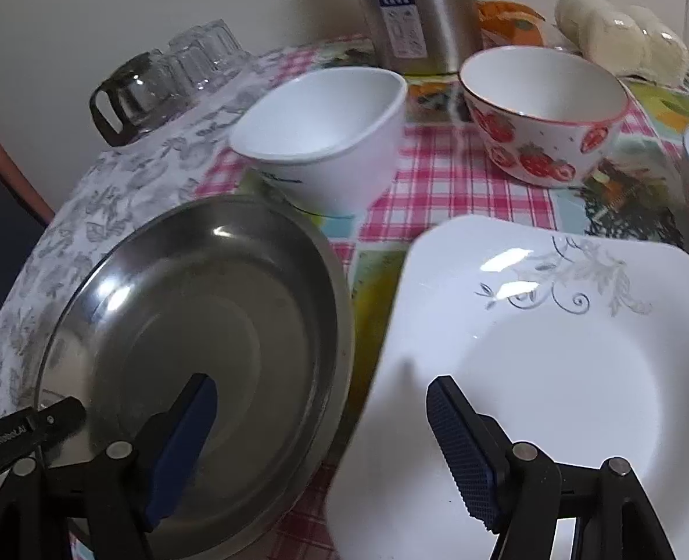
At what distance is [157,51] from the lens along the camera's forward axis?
0.469m

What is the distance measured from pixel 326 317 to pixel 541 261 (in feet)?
0.352

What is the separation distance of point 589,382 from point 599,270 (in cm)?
5.4

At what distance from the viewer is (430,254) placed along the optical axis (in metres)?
0.162

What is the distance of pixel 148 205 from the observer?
1.044 feet

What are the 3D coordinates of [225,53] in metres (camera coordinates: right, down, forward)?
(-0.171, -0.342, 0.435)

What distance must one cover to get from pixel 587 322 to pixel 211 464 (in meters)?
0.197

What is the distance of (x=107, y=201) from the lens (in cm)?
36.5

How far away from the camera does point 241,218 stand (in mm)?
215

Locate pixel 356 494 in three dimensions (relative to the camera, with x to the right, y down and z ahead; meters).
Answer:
(0.005, 0.076, 0.111)

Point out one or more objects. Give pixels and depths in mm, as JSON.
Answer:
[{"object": "plate", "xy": [544, 350], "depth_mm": 143}]

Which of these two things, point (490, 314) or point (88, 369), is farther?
point (88, 369)

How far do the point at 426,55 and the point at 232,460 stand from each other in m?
0.373

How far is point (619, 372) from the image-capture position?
12.5 centimetres

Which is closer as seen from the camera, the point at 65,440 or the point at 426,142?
the point at 65,440

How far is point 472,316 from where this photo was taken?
158mm

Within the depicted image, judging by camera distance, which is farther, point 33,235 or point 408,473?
point 33,235

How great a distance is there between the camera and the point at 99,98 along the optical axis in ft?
1.239
